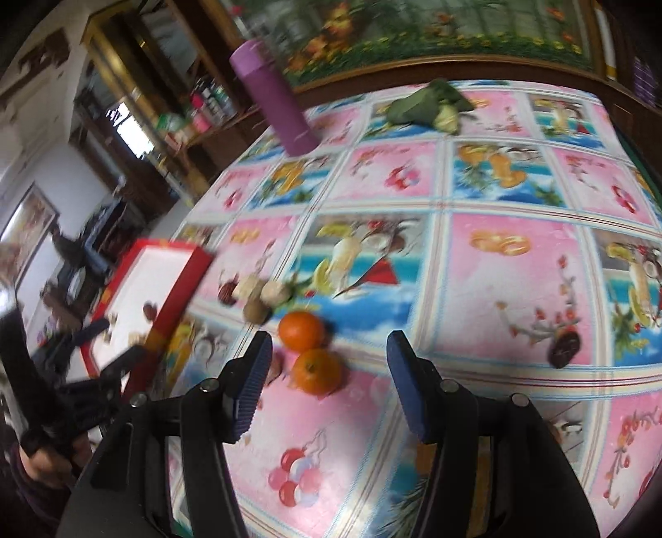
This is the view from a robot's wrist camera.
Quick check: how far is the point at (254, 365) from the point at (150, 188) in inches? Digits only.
161.5

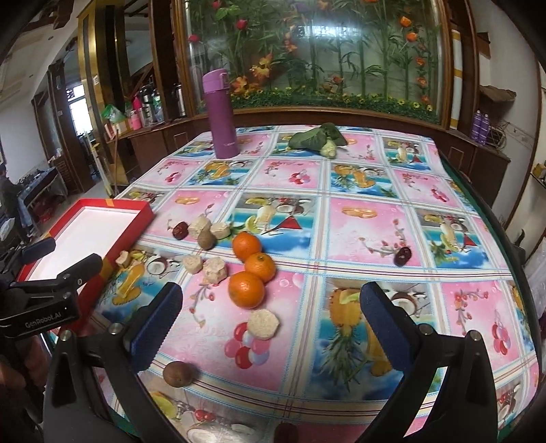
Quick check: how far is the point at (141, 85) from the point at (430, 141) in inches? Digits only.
91.3

